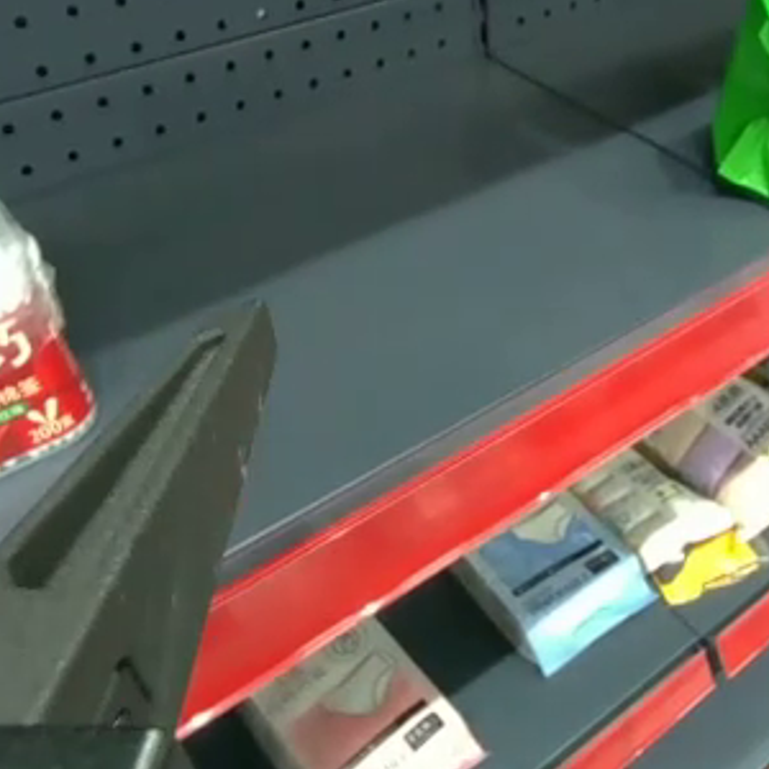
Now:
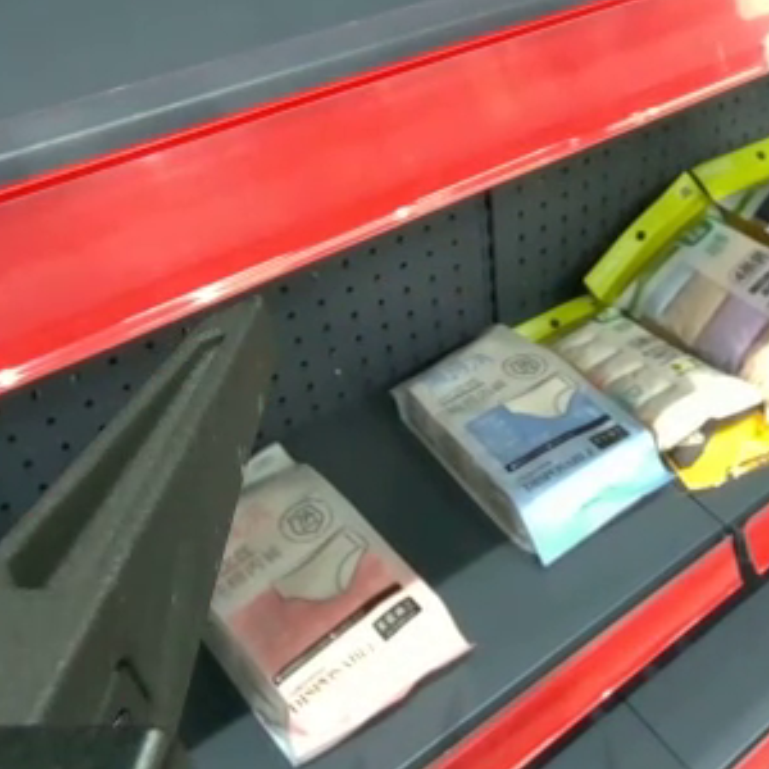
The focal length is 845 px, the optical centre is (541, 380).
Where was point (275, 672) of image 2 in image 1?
out of view
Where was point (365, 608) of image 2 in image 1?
[397, 723]
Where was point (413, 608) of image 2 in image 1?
[437, 723]
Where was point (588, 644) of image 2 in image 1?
[583, 747]
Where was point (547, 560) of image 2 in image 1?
[548, 671]
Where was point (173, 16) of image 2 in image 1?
[292, 423]
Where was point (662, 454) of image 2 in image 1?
[648, 576]
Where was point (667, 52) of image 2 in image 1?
[637, 399]
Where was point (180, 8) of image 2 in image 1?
[296, 411]
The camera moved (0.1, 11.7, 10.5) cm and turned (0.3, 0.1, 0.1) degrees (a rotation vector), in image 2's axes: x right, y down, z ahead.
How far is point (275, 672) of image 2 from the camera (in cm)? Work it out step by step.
Same point in image 1: out of view, so can't triangulate
Estimated depth: about 49.7 cm
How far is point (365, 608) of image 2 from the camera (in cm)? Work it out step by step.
Same point in image 1: (397, 723)
Lens distortion: small
With the camera's turn undone = (397, 723) rotated by (-0.3, -0.1, -0.1) degrees = (396, 729)
Shift in y = 729 - 608 = 121 px
Pixels from centre = 729 - 380 = 349 px
Depth = (focal length * move down - pixels from centre * move ahead) / shift = (845 * 11.7 - 349 * 10.5) / 121 = (9886.5 - 3664.5) / 121 = 6222 / 121 = 51.4 cm
